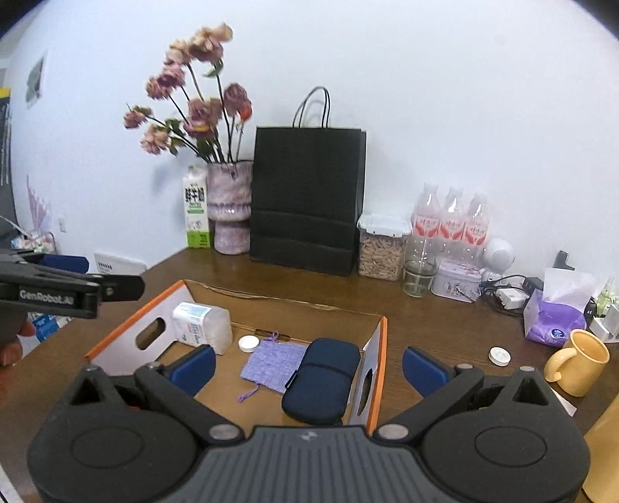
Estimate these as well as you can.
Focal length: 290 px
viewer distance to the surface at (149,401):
0.071 meters
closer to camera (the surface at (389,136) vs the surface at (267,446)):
The surface at (267,446)
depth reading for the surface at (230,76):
0.641 meters
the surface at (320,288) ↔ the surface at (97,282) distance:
0.480 meters
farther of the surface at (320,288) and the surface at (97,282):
The surface at (320,288)
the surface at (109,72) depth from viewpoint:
0.722 meters
